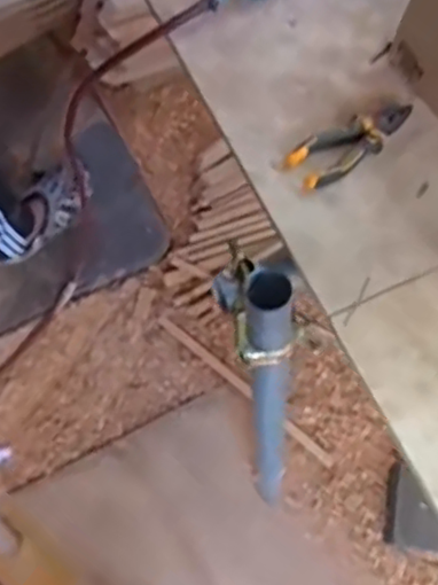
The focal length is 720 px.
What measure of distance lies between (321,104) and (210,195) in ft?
2.739

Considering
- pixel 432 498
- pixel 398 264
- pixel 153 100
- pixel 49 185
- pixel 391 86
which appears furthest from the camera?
pixel 153 100

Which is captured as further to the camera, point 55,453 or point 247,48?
point 55,453

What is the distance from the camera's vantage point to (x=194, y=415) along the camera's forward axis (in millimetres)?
1495

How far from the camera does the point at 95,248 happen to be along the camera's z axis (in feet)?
5.452

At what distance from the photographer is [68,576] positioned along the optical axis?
0.375m

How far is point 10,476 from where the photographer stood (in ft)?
4.671

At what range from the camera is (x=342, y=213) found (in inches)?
30.58

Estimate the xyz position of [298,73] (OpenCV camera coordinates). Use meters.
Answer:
(0.091, -0.248, 0.827)

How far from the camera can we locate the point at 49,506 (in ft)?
4.618

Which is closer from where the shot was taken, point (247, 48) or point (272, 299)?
point (272, 299)

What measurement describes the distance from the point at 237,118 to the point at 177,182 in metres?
0.861

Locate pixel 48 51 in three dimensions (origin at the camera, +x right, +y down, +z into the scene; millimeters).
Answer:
(-434, -614, 1849)

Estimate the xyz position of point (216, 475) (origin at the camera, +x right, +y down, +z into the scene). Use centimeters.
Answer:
(-0.6, 37.7, 146.0)

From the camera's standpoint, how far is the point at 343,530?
1.427 metres

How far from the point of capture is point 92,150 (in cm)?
171.5

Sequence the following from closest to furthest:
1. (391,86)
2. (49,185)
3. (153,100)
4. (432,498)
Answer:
1. (432,498)
2. (391,86)
3. (49,185)
4. (153,100)

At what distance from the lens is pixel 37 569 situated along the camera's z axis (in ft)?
1.209

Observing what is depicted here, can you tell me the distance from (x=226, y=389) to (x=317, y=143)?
825mm

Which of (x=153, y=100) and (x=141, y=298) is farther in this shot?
(x=153, y=100)

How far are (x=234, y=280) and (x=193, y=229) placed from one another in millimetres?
857

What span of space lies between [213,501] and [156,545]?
0.142 meters

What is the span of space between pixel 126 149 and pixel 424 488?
1225 millimetres
